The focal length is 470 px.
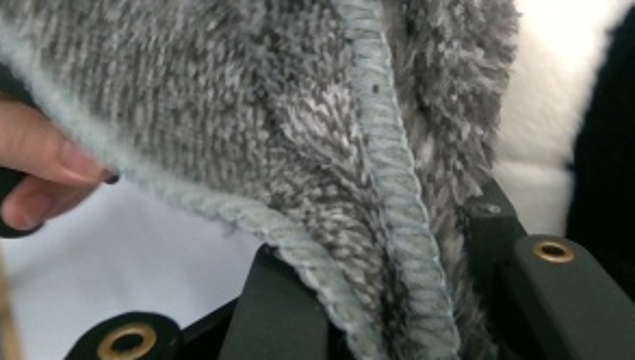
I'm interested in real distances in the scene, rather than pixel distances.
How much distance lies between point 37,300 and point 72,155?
0.21 meters

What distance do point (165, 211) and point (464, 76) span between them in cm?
25.8

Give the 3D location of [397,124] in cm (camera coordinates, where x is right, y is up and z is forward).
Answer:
(1.3, 0.9, 7.4)

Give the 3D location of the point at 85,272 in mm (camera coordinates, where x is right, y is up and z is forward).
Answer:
(-143, -57, 308)

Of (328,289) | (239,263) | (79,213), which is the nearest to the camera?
(328,289)

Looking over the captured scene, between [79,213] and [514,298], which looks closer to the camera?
[514,298]

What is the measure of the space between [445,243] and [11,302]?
1.089 feet

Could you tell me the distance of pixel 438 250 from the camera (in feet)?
0.25

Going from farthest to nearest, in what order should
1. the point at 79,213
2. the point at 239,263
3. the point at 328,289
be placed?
1. the point at 79,213
2. the point at 239,263
3. the point at 328,289

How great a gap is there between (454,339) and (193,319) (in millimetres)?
215

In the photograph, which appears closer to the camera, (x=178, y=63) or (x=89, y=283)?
(x=178, y=63)

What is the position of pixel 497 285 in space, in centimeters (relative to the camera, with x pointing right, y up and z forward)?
(2.9, -1.7, 7.5)

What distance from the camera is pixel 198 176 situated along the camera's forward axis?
0.08 metres

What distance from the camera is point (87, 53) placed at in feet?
0.28

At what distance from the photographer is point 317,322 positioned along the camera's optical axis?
0.06 m

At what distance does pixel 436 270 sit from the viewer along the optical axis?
0.235ft

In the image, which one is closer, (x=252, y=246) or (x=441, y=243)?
(x=441, y=243)

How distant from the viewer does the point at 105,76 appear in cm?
8.5

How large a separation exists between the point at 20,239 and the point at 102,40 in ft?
1.04

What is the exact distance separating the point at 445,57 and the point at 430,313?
1.71 inches

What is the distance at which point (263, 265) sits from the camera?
7.6cm

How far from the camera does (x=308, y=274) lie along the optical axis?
69 mm

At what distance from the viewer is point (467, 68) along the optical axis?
0.08m
